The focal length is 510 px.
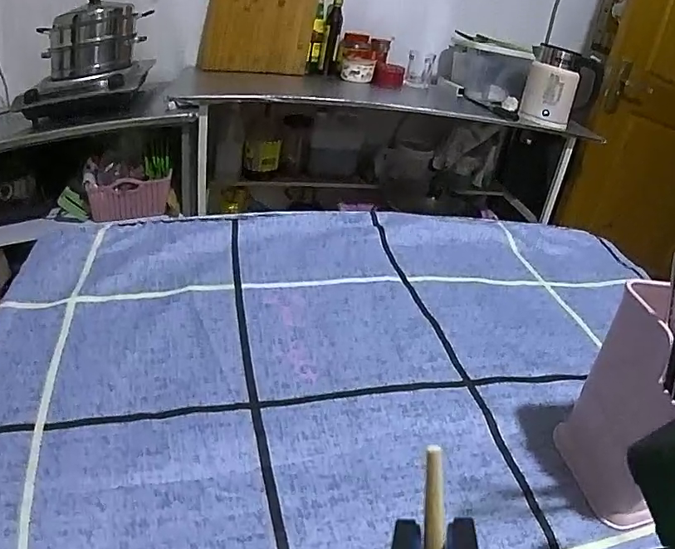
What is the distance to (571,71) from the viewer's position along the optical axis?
1.228 metres

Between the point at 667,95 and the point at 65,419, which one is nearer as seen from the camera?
the point at 65,419

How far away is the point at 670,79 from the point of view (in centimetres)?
135.8

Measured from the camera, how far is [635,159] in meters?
1.514

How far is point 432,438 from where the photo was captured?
0.333 meters

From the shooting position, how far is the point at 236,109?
4.702 feet

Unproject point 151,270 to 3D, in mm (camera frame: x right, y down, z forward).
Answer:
(-183, -12, 483)

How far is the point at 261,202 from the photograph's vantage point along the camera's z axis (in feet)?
5.477

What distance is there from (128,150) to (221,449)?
1075 mm

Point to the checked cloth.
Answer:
(172,414)

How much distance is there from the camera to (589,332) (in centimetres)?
46.6

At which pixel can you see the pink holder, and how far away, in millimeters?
(613,414), 279 millimeters

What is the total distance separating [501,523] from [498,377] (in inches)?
5.42

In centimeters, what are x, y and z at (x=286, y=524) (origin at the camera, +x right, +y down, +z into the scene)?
(-3.3, 14.0, 26.6)

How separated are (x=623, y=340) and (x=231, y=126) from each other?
4.479ft

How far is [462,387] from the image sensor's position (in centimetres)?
37.4

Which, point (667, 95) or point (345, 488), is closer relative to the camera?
point (345, 488)

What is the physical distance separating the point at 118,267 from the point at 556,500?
445 millimetres

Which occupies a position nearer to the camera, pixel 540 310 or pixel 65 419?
pixel 65 419
